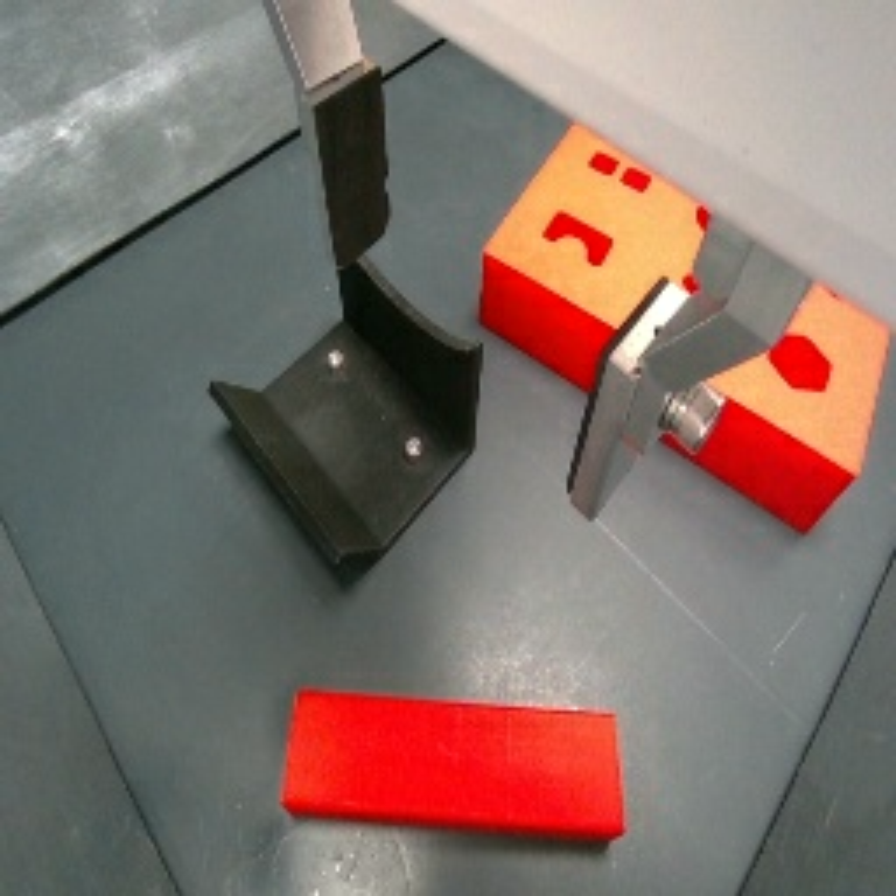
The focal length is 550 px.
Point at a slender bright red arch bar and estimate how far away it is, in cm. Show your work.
Pixel: (397, 761)
Endpoints: (290, 752), (621, 778)
Size in the image = sqrt((621 - 290)^2 + (778 - 752)^2) = 332 px
Physical size ≈ 14.8 cm
Distance from the camera = focal length * physical size / size in the image = 550 * 14.8 / 332 = 24.5 cm
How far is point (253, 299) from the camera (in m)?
0.40
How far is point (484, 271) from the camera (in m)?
0.36
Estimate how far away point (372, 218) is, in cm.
18.6
